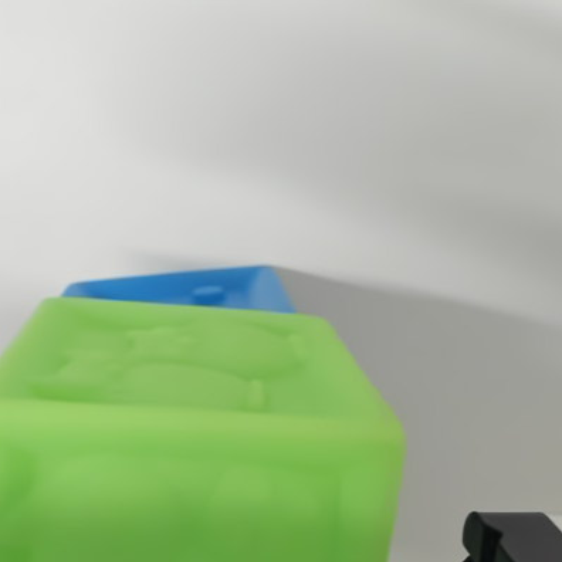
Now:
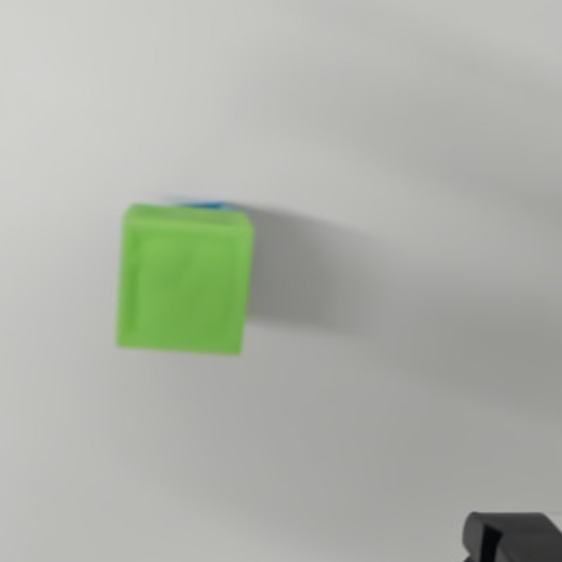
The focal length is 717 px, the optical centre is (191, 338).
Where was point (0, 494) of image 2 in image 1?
out of view
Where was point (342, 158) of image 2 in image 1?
[527, 178]
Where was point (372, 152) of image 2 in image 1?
out of view
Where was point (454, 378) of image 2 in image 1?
out of view
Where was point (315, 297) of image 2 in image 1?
[453, 459]
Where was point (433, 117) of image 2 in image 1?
out of view
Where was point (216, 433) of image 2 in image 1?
out of view
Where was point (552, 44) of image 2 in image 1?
out of view
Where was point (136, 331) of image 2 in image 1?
out of view
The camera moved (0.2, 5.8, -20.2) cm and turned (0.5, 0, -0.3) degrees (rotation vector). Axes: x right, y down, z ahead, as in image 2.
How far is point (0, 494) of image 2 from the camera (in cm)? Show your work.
Match in image 1: out of view, so can't triangulate
Depth by eye ~ 43.3 cm
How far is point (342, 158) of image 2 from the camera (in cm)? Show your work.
Match in image 1: (527, 178)
Lens distortion: small
With the camera's turn undone = (527, 178) rotated by (-0.5, 0, 0.3) degrees = (527, 186)
Parallax in x = 527 - 342 = 185 px
Pixels from centre = 527 - 191 = 336 px
Depth = (focal length * move right - pixels from centre * move ahead) / parallax = (717 * 0.2 - 336 * (-20.2)) / 185 = (143.4 - (-6787.2)) / 185 = 6930.6 / 185 = 37.5 cm
